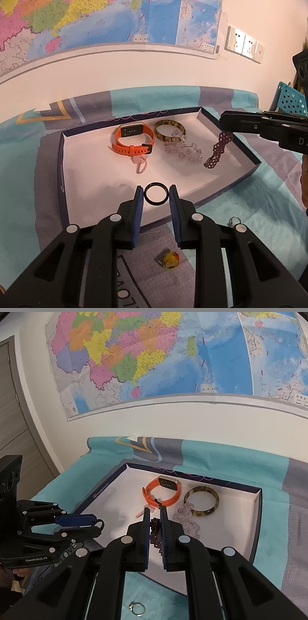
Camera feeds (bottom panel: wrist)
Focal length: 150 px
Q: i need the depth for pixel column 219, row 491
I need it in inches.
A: 9.4 in
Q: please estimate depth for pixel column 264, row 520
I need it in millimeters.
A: 170 mm
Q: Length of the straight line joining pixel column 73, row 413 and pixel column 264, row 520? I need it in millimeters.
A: 776 mm
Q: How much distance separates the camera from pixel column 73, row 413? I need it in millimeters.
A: 586 mm
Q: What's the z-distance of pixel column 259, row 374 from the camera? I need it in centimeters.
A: 17.0 cm
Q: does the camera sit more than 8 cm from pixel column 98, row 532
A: yes
